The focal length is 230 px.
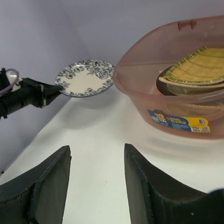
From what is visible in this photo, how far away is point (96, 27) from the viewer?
0.972 m

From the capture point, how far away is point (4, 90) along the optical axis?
577 millimetres

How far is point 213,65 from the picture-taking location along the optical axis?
1.960 ft

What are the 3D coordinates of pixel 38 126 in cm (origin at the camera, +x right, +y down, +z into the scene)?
(-31.6, 6.3, 96.0)

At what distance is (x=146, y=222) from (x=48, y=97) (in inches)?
26.59

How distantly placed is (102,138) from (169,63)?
1.122ft

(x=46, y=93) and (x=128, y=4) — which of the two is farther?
(x=128, y=4)

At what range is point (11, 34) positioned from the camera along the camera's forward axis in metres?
0.838

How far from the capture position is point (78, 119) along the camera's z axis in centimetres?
83.1

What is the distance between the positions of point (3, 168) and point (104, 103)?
473mm

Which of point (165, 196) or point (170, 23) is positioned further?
point (170, 23)

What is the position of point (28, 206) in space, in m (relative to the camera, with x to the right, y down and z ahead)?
(-0.024, 0.027, 0.064)

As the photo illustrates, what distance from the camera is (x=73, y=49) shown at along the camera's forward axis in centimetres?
105.7

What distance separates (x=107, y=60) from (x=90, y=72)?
0.312 m

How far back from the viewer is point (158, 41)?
0.737m

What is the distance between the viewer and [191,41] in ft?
2.295

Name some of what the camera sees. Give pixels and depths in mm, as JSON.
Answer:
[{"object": "bin", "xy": [144, 85], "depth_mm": 736}]

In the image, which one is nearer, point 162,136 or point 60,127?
point 162,136
